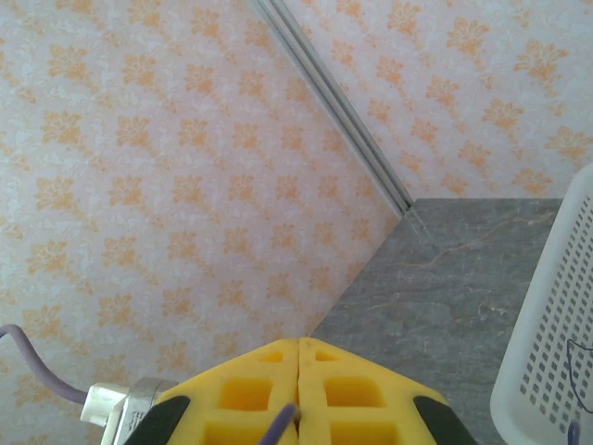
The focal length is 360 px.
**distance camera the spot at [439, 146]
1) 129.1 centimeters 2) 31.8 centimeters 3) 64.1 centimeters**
3

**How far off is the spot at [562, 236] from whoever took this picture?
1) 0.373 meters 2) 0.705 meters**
1

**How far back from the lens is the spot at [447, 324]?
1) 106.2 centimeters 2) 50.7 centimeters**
2

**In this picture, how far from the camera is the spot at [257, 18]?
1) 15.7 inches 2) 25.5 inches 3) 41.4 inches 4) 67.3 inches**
2

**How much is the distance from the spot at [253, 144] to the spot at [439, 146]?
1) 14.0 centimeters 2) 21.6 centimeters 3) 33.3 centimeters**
3

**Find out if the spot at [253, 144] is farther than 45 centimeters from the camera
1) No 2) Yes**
2

